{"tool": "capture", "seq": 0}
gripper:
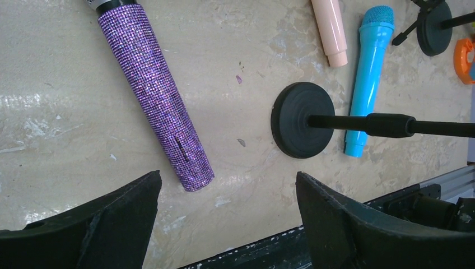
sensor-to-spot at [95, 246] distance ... 7.9 cm
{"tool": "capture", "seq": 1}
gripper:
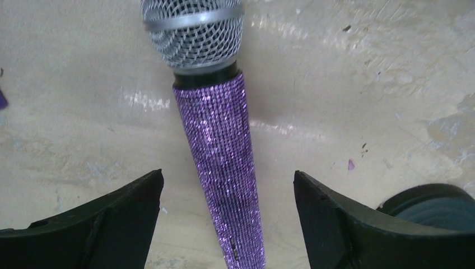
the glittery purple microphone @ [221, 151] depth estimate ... 14.2 cm
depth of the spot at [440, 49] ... 16.2 cm
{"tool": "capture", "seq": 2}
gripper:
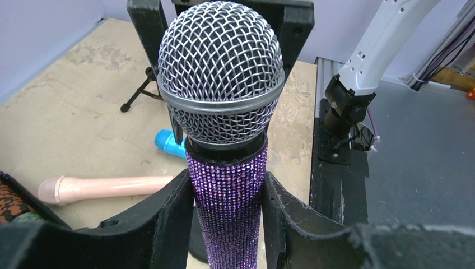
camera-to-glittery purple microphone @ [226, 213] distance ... 12.2 cm
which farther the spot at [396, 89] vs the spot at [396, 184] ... The spot at [396, 89]
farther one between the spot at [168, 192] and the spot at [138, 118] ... The spot at [138, 118]
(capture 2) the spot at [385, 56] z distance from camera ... 39.7 cm
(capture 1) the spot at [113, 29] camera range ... 14.6 cm
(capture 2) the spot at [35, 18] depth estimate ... 59.9 cm
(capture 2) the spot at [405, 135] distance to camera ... 60.1 cm
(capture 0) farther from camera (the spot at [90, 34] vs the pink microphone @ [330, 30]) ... The pink microphone @ [330, 30]
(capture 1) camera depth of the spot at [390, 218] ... 8.0 cm
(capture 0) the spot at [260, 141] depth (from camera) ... 32.3 cm
